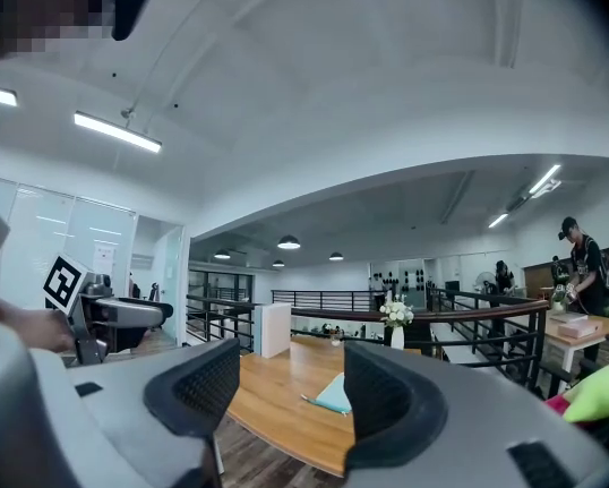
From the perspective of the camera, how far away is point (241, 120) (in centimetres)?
226.8

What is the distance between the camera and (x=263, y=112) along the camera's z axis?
7.186ft

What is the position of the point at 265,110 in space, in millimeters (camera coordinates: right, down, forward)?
(-545, -1985, 2161)

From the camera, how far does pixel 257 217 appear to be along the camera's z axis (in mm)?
2294

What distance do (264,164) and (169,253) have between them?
287.2 centimetres

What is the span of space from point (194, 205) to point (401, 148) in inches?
137.25

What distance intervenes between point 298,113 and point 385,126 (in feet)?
4.322

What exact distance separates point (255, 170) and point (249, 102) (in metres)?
1.012

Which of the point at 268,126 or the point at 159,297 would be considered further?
the point at 159,297

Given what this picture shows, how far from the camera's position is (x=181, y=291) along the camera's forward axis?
8.698ft

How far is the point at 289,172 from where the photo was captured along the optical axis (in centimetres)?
197.1

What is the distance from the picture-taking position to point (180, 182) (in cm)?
276.4

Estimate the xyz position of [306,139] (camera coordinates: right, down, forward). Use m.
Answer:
(0.033, -1.287, 1.957)

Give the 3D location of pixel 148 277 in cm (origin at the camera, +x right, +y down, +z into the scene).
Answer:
(-445.7, 91.5, 376.4)

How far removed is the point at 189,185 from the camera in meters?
2.922

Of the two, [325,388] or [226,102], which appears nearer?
[325,388]

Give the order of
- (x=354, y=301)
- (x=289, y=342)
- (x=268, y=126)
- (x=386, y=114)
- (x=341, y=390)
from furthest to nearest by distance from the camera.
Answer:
(x=354, y=301), (x=268, y=126), (x=386, y=114), (x=289, y=342), (x=341, y=390)

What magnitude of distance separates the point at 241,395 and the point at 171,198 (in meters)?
3.380

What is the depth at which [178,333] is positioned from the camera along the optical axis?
7.966 feet

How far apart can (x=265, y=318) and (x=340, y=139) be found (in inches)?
73.17

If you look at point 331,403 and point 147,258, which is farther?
point 147,258

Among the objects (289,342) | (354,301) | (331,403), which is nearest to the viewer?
(331,403)

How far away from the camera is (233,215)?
7.813 feet
